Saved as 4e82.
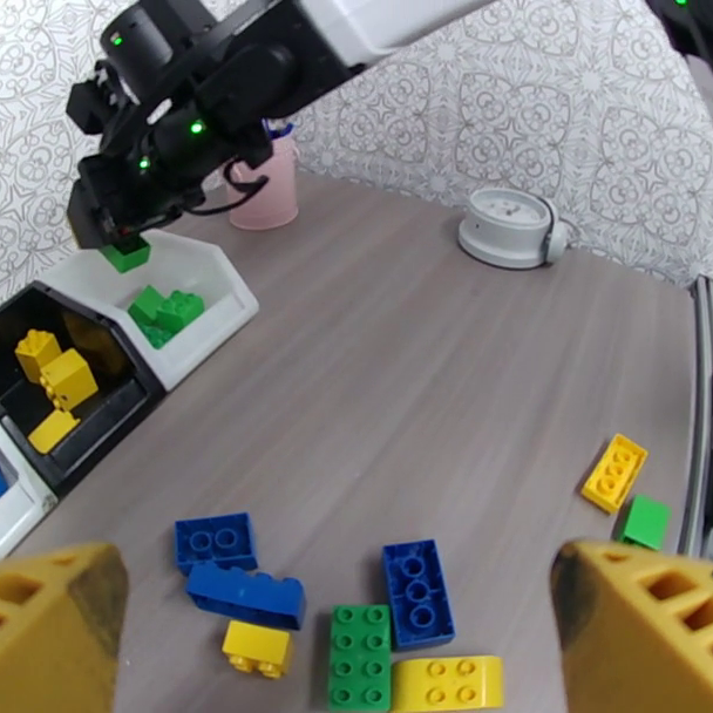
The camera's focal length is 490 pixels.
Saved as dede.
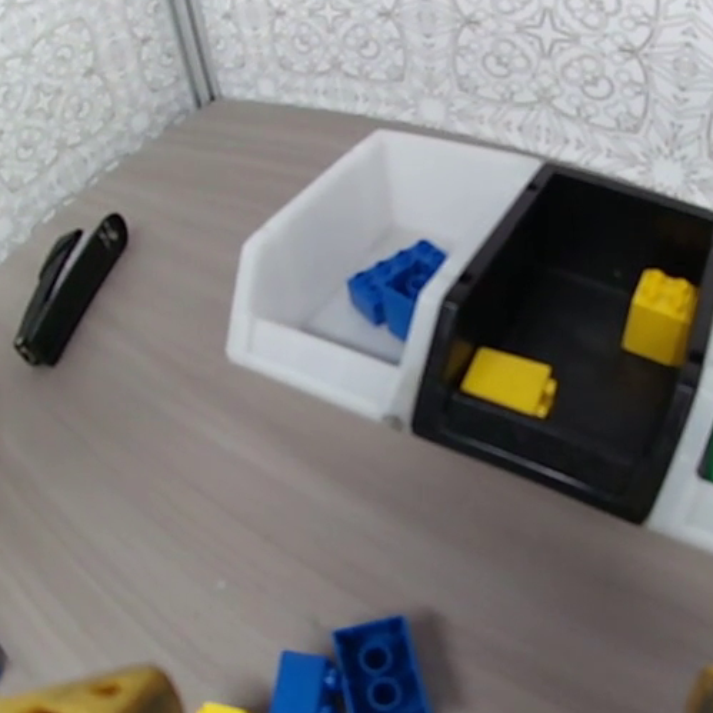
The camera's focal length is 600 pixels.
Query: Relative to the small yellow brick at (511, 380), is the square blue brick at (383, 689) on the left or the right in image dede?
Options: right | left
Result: left
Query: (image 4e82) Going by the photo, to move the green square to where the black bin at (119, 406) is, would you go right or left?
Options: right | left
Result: left
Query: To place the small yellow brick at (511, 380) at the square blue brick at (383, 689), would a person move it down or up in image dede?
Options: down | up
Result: down
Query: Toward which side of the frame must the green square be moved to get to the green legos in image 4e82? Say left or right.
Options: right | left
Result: left
